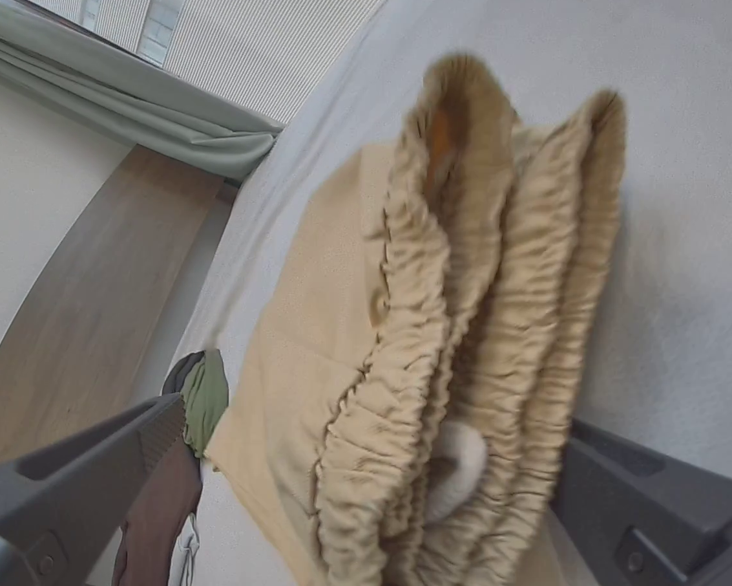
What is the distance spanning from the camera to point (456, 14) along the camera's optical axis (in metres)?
0.258

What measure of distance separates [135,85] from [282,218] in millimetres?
942

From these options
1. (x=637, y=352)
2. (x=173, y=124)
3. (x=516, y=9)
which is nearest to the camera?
(x=637, y=352)

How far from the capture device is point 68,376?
2.301ft

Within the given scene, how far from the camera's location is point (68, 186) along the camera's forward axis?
0.874 m

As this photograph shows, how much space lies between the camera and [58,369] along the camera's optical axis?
690mm

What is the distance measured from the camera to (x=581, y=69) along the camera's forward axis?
12.3 centimetres

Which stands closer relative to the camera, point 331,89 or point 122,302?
point 331,89

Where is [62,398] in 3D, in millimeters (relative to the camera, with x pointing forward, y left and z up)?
(674, 779, -314)

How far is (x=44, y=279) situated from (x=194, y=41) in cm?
94.4

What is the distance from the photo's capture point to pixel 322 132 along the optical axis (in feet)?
1.667

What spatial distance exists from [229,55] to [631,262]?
4.283 feet

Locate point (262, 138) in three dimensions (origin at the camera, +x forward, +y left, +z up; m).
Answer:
(1.049, 0.360, 0.530)

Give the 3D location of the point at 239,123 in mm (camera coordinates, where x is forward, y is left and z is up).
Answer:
(1026, 445, 584)

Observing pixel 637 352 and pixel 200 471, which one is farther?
pixel 200 471

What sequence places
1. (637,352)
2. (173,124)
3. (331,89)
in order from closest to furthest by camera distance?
(637,352) < (331,89) < (173,124)

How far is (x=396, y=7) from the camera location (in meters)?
0.491

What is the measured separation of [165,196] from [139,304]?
16.82 inches

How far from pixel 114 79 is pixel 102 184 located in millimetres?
386

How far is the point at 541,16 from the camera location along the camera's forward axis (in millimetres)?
154

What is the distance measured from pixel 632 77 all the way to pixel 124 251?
1.207m

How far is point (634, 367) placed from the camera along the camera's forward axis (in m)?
0.083

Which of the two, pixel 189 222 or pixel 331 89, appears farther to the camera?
pixel 189 222
